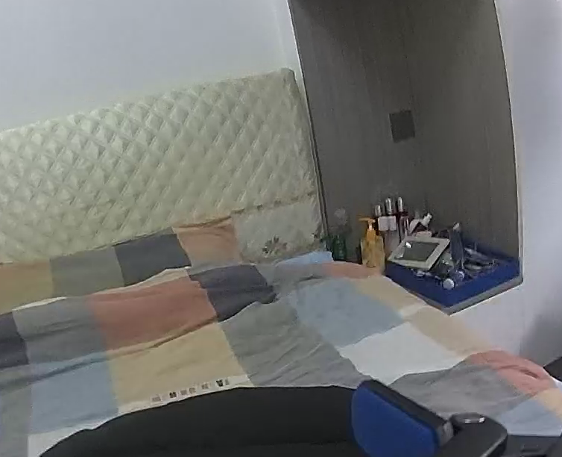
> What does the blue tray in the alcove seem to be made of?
Probably plastic
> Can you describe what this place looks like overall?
It looks like a bedroom, with a bed covered in colorful bedding against a pale wall. Beside the bed is a grey recessed nook holding bottles and a blue tray full of small items. Part of a black and blue object shows at the bottom of the view.
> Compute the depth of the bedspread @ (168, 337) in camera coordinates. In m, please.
1.08 m.
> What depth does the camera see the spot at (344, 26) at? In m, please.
1.53 m.
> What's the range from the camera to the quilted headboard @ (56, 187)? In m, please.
1.29 m.
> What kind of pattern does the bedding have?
Multicolored patchwork-like blocks
